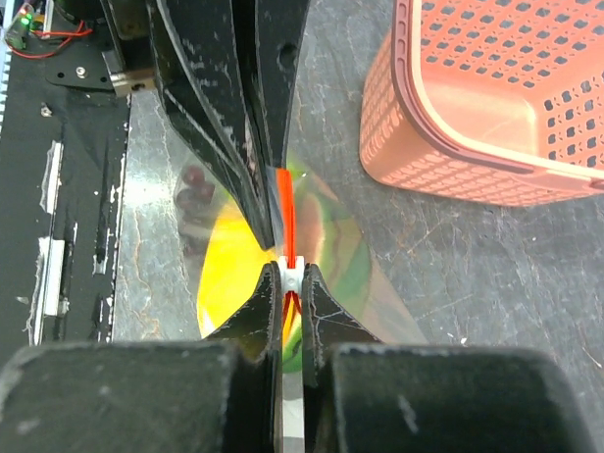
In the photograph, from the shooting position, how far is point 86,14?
14.85 inches

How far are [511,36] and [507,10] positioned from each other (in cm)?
3.9

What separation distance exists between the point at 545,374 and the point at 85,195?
1.358 ft

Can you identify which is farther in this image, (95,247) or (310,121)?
(310,121)

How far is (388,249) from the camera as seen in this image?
1.401 feet

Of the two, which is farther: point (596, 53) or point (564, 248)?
point (564, 248)

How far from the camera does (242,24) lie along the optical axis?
12.1 cm

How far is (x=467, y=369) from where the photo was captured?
33mm

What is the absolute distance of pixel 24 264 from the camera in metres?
0.350

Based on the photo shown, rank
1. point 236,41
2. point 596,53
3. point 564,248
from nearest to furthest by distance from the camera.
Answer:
1. point 236,41
2. point 596,53
3. point 564,248

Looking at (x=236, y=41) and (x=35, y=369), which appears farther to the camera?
(x=236, y=41)

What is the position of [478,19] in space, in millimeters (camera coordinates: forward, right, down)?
(385, 179, -210)

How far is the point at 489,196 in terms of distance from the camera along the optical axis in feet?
1.333

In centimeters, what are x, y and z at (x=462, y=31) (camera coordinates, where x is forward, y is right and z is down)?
(40.1, 16.9, -20.5)

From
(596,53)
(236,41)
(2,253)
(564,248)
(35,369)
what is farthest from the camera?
(564,248)

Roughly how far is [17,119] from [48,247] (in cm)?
13.2

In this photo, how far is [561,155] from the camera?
450 mm

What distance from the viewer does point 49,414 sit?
1.20 inches

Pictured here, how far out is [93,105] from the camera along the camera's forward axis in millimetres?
387

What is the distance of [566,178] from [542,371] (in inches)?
12.71

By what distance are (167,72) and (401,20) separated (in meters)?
0.198

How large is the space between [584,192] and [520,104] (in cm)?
21.8

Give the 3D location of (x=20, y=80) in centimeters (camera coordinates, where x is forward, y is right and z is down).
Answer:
(37.4, -28.1, -14.5)
